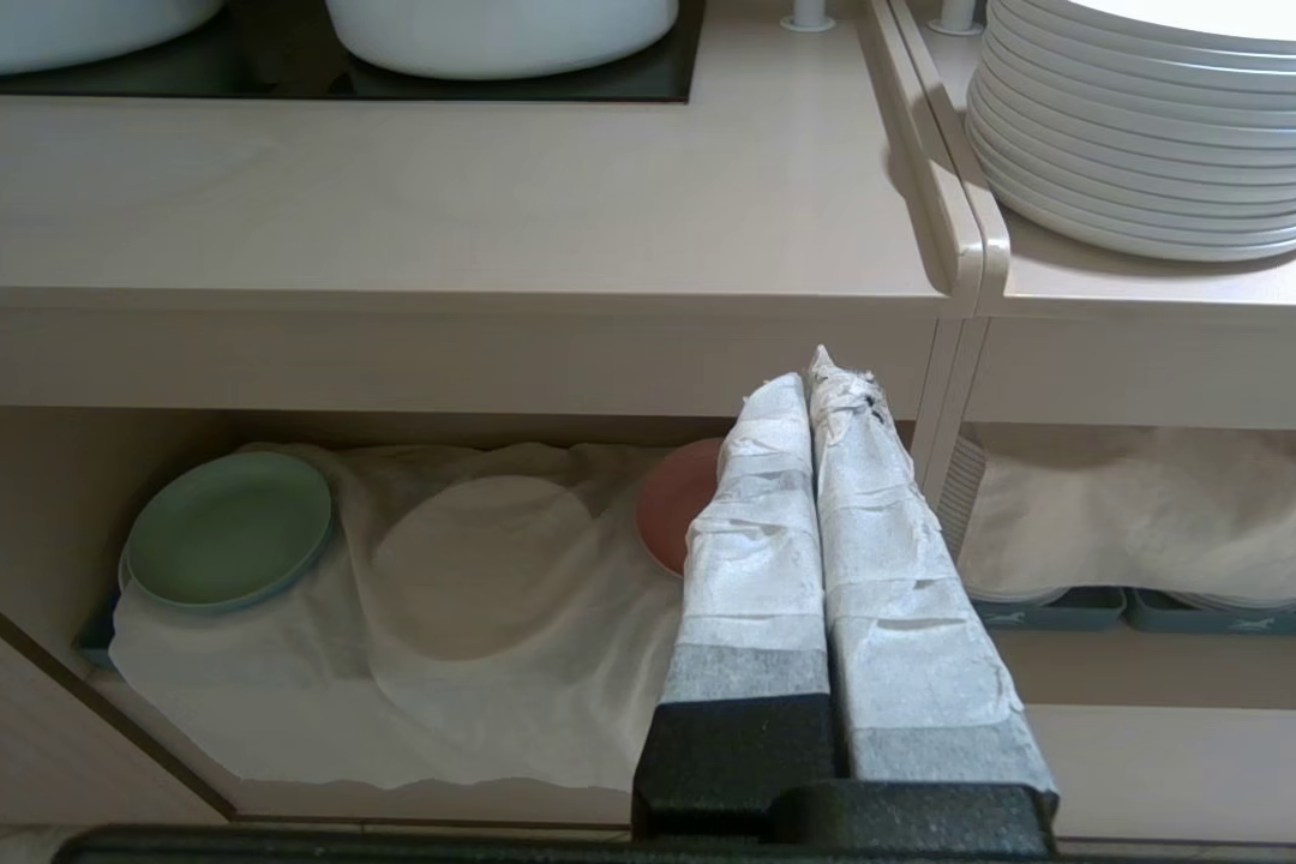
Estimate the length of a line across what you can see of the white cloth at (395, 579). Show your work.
True size ≈ 38.0 cm
Endpoints: (395, 786), (396, 448)
Size in pixels = sqrt((396 - 395)^2 + (786 - 448)^2) = 338 px
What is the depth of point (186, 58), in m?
0.67
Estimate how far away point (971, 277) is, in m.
0.42
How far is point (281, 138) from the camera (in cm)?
55.5
